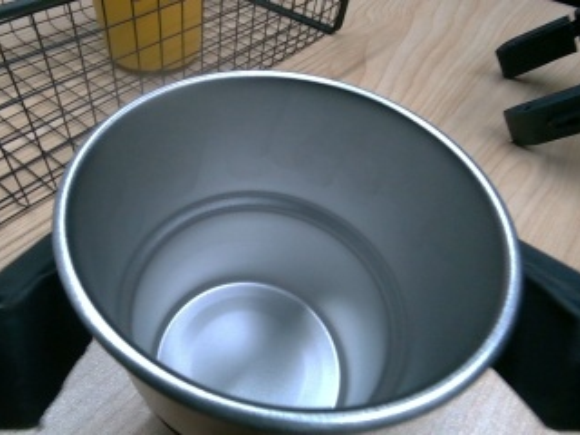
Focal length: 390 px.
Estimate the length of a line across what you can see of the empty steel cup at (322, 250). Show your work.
True size ≈ 6.8 cm
Endpoints: (55, 256), (519, 247)
Apparent size = √((519 - 55)² + (256 - 247)²) = 464 px
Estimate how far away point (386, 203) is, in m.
0.10
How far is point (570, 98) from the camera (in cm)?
19.1
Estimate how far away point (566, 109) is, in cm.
19.5
